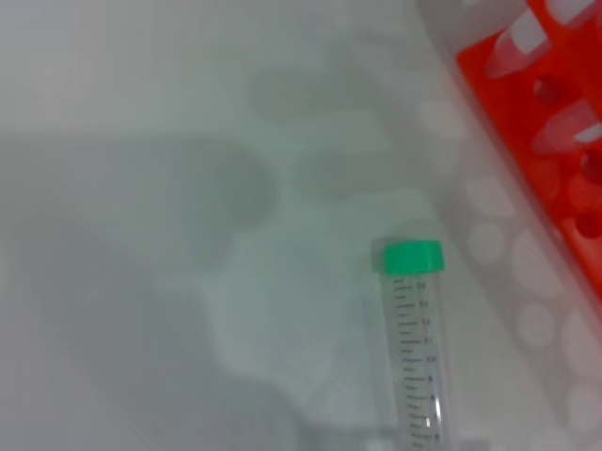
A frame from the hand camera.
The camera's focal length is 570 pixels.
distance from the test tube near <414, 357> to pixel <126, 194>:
11.8 centimetres.
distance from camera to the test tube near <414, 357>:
20.7 centimetres.
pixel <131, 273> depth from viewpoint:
19.9 centimetres.
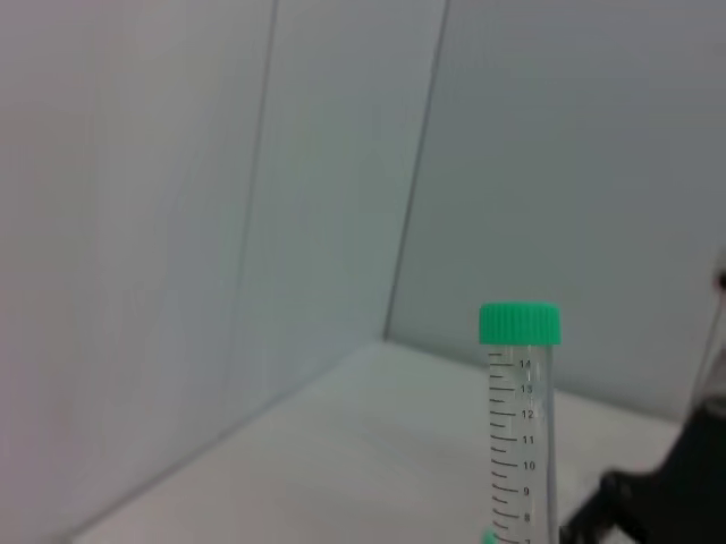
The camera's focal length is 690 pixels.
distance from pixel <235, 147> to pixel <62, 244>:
15.8 centimetres.
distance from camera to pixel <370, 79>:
67.0 centimetres.
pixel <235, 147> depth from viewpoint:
50.0 centimetres.
